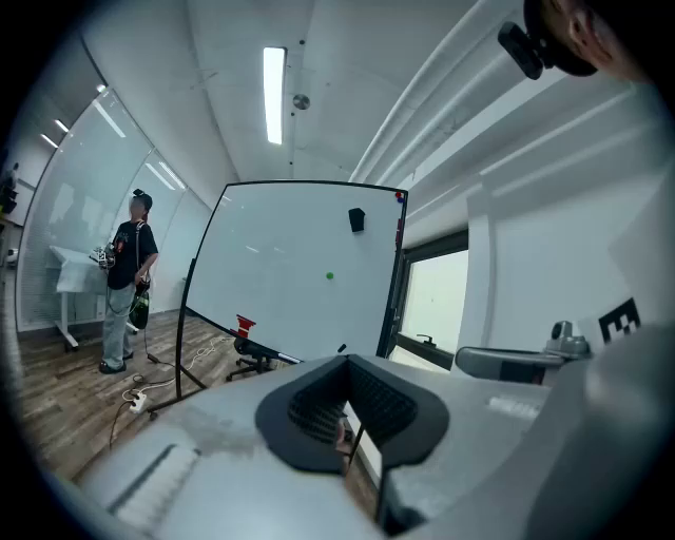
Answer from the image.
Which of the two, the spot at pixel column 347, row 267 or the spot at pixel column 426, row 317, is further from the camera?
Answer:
spot at pixel column 426, row 317
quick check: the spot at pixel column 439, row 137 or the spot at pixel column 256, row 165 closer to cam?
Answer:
spot at pixel column 439, row 137
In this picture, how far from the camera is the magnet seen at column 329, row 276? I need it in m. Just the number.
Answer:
0.675
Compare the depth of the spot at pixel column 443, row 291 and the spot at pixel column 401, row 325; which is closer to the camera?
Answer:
spot at pixel column 443, row 291
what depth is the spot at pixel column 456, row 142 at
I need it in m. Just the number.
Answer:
0.568
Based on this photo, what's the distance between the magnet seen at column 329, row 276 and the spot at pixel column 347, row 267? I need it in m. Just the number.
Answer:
0.087
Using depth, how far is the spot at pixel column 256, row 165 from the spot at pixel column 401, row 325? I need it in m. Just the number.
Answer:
3.848
